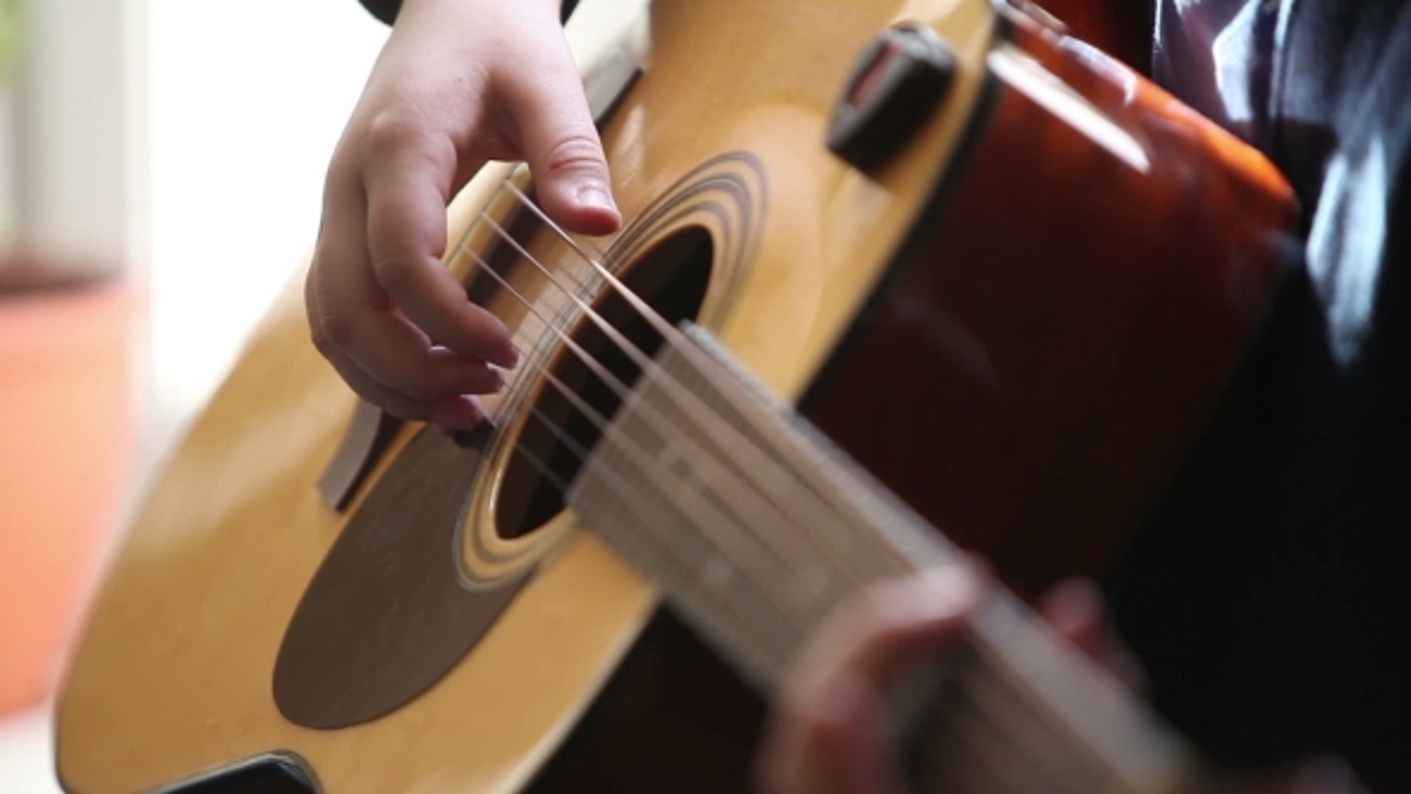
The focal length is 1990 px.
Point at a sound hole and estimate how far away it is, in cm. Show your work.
Position in the image: (560, 414)
Edges: (498, 532), (699, 228)
Span in the image = sqrt((699 - 498)**2 + (532 - 228)**2) = 364 px
Actual span ~ 9.8 cm
Distance = focal length * actual span / span in the image = 1990 * 9.8 / 364 = 53.6 cm
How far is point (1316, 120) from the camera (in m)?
0.48
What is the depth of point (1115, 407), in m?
0.45
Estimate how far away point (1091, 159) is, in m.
0.45
